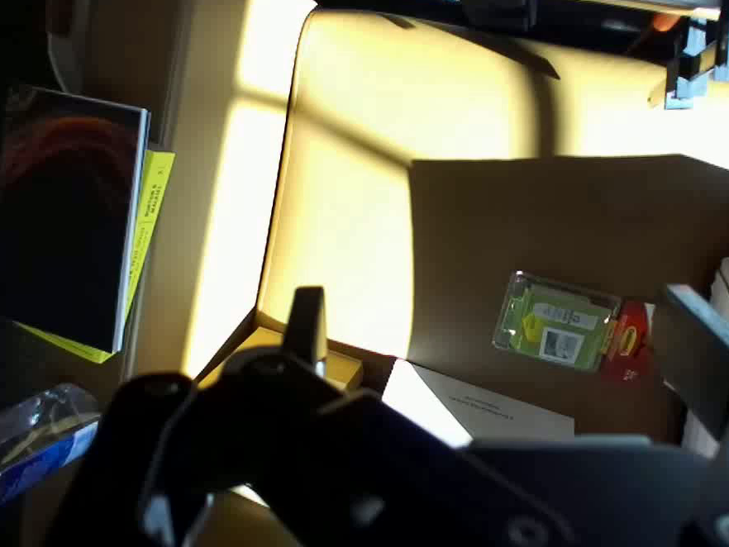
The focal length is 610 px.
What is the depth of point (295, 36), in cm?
75.9
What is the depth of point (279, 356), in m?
0.119
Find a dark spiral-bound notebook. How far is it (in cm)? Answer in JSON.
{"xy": [73, 145], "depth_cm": 53.2}
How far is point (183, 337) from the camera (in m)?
0.687
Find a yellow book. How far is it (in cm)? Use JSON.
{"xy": [157, 159], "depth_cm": 53.5}
